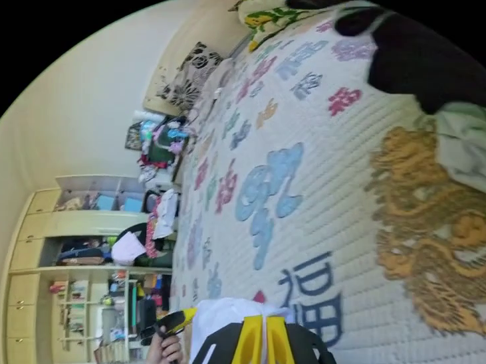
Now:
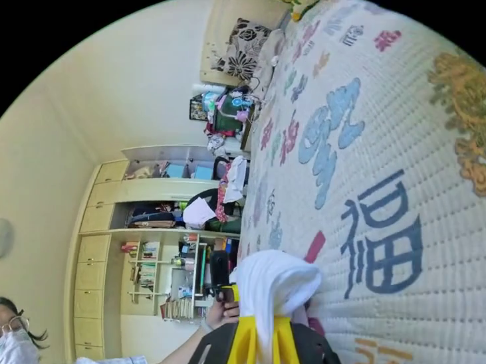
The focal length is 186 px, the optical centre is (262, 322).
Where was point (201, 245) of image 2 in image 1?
[130, 282]
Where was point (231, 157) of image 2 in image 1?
[162, 190]
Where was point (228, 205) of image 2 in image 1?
[158, 241]
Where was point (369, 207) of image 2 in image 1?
[302, 278]
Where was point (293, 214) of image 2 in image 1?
[232, 268]
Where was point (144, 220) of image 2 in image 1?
[72, 257]
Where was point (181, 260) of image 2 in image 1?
[110, 300]
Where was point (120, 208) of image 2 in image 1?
[49, 244]
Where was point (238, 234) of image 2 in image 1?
[169, 269]
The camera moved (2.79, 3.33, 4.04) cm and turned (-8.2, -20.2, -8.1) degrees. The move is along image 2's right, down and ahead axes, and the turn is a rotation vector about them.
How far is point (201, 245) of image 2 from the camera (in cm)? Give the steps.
Same point in image 1: (130, 282)
Lens distortion: too large to triangulate
Depth by eye ≈ 270.2 cm
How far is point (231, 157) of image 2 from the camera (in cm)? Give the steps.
Same point in image 1: (162, 190)
Lens distortion: too large to triangulate
Depth by eye ≈ 178.2 cm
